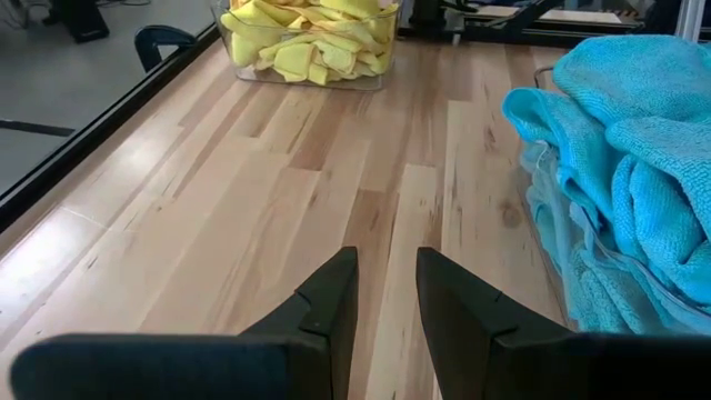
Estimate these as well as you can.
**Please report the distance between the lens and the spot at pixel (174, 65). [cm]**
54.9 cm.

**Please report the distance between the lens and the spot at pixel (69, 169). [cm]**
39.5 cm.

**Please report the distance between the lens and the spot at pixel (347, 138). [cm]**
43.5 cm.

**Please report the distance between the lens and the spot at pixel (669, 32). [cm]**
53.9 cm.

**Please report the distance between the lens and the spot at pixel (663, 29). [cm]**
54.2 cm.

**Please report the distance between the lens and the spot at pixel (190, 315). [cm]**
27.9 cm.

